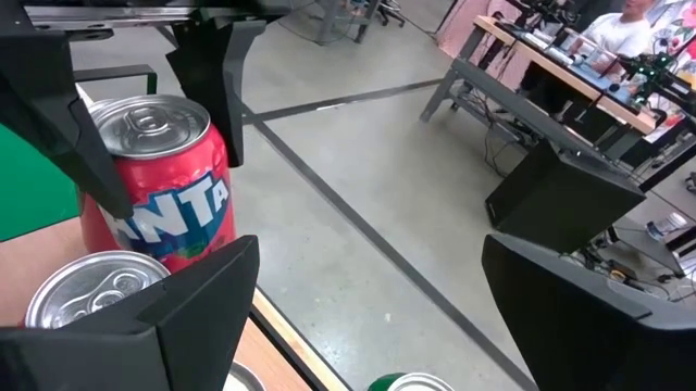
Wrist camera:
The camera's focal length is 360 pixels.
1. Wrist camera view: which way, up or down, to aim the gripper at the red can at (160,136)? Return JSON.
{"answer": "up"}
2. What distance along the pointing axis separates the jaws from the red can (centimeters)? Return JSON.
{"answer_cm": 6.3}
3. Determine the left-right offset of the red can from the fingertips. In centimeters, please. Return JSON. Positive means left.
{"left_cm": 9.5}
